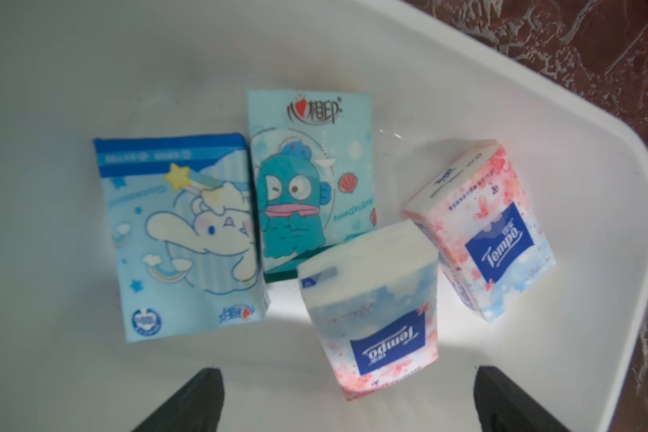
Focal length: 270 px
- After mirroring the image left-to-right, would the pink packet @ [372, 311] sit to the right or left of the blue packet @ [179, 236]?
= left
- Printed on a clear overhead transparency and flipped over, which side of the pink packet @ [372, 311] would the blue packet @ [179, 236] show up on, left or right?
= right
